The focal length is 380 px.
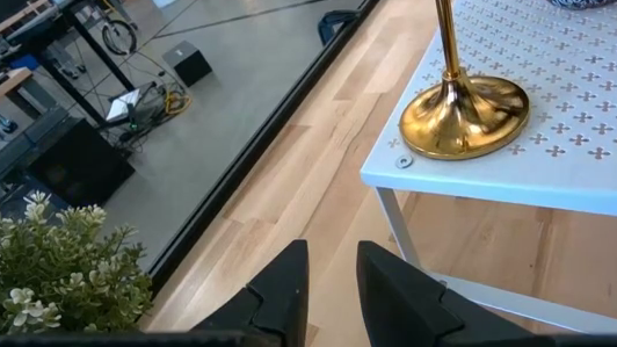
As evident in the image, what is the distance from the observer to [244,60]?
3363mm

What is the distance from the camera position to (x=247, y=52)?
3470mm

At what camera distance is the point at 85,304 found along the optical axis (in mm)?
250

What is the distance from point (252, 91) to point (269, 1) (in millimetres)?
1890

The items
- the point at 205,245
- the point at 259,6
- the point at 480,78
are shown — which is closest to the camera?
the point at 480,78

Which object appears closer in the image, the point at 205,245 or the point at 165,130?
the point at 205,245

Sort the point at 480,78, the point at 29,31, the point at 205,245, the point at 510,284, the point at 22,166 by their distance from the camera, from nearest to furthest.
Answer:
the point at 480,78 → the point at 510,284 → the point at 205,245 → the point at 22,166 → the point at 29,31

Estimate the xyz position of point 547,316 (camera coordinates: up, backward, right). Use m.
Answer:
(-0.096, -0.251, 0.162)

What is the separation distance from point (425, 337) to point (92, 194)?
2727 millimetres

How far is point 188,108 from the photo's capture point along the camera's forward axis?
3.159m

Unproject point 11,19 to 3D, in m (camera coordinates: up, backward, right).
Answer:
(1.098, -2.646, -2.120)

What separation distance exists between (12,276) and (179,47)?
3760 mm

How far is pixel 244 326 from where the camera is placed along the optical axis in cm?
5.9

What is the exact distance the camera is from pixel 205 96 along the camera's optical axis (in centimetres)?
316.1

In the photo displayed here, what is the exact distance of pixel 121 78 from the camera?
338.9 centimetres

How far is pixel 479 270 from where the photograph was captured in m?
0.294

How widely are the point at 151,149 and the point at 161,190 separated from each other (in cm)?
65.3

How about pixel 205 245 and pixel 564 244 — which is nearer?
pixel 564 244

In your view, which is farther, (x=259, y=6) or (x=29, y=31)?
(x=259, y=6)

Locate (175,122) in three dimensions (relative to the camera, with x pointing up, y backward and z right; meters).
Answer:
(0.414, -3.050, -1.084)

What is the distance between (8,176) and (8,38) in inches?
42.48

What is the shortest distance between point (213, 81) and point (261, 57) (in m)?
0.474

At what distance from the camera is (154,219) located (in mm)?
2185
